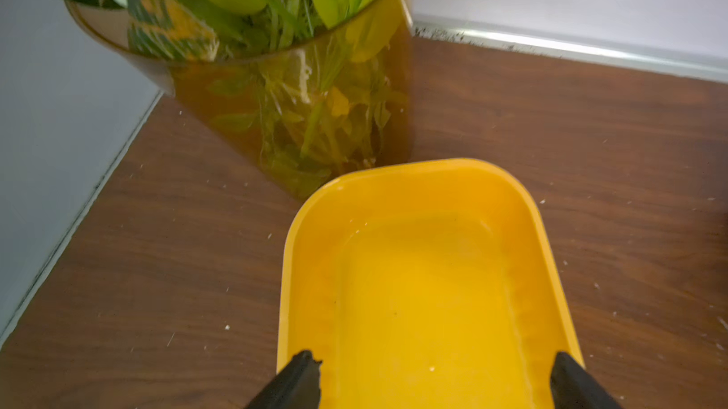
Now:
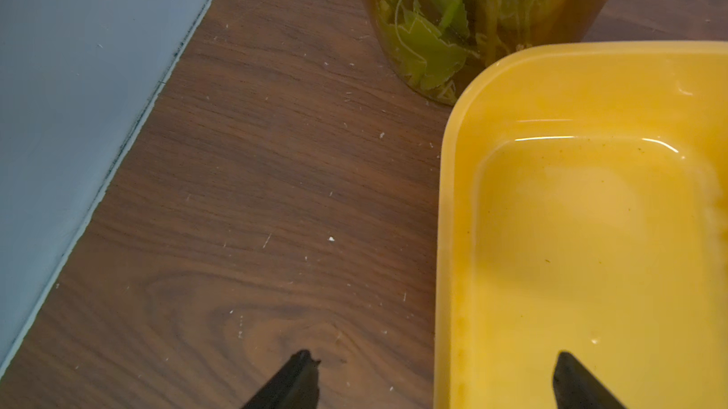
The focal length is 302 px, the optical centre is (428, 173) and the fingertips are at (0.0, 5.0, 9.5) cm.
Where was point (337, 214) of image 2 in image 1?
[232, 305]
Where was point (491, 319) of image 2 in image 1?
[354, 367]
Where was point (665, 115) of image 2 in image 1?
[455, 199]
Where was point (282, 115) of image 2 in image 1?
[187, 231]
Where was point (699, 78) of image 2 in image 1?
[459, 176]
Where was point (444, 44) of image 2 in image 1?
[299, 171]
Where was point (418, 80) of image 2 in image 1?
[296, 191]
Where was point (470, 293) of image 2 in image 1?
[336, 350]
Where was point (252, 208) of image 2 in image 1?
[158, 313]
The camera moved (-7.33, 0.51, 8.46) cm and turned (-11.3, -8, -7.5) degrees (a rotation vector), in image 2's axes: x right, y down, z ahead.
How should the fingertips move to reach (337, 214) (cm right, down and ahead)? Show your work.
Match in image 1: (232, 305)
Lens distortion: small
Without the rotation = (232, 305) rotated by (11.3, 8, 7.5) degrees = (286, 212)
Parallax in x = 286 - 337 = -51 px
Pixels from centre = 286 - 428 = -142 px
Depth = (focal length × move right - pixels from centre × move ahead) / parallax = (302 × (-7.33) - (-142) × 8.46) / (-51) = (-2213.66 - (-1201.32)) / (-51) = -1012.34 / (-51) = 19.8 cm
Right of the camera ≈ -6.0 cm
Down from the camera ≈ 2.5 cm
From the fingertips = (right, down, depth) - fingertips = (-6.0, 2.5, 19.8) - (0.0, 5.0, 9.5) = (-6.0, -2.5, 10.3) cm
Between the fingers? no
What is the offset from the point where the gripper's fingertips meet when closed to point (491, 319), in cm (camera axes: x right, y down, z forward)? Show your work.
Match in image 1: (354, 367)
Lens distortion: small
Without the rotation = (354, 367) rotated by (11.3, 8, 7.5) degrees = (384, 281)
Parallax in x = 384 - 491 = -107 px
Pixels from centre = 384 - 428 = -44 px
Depth = (focal length × move right - pixels from centre × move ahead) / parallax = (302 × (-7.33) - (-44) × 8.46) / (-107) = (-2213.66 - (-372.24)) / (-107) = -1841.42 / (-107) = 17.2 cm
Right of the camera ≈ 3.6 cm
Down from the camera ≈ 7.7 cm
From the fingertips = (right, down, depth) - fingertips = (3.6, 7.7, 17.2) - (0.0, 5.0, 9.5) = (3.6, 2.7, 7.7) cm
Between the fingers? no
